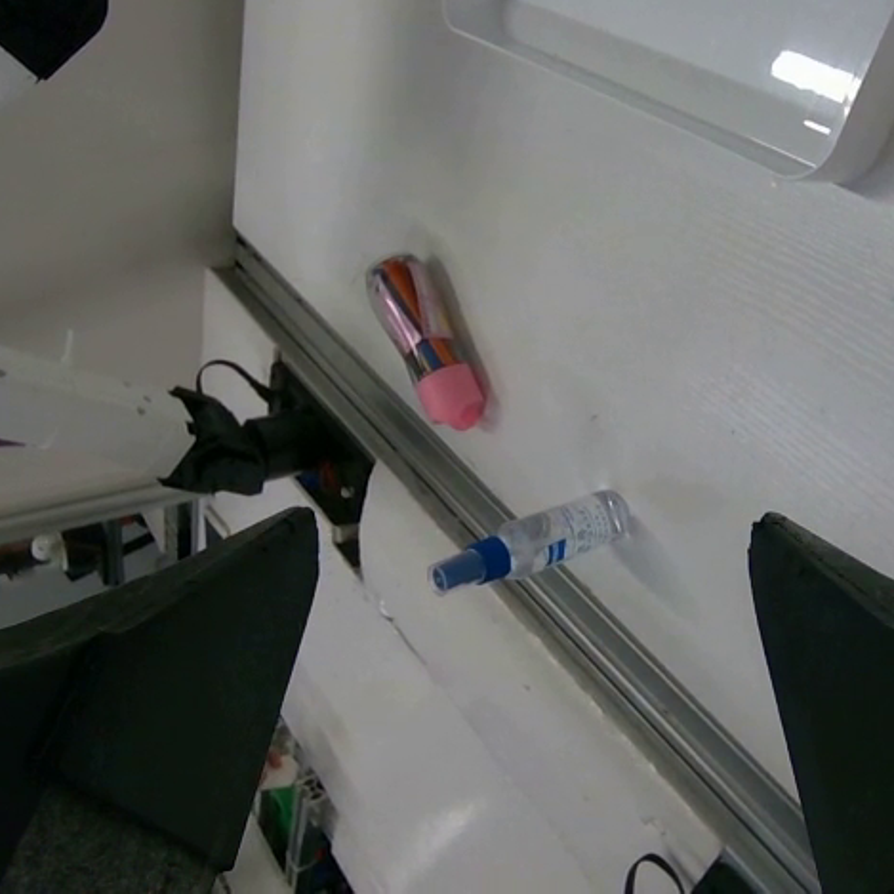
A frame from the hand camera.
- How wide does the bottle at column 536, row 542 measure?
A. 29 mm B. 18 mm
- A. 29 mm
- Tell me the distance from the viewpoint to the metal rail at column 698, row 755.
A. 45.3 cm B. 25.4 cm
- A. 45.3 cm
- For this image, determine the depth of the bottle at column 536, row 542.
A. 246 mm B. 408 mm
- B. 408 mm
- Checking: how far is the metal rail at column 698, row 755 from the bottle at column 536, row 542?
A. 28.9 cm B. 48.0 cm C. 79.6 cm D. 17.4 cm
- D. 17.4 cm
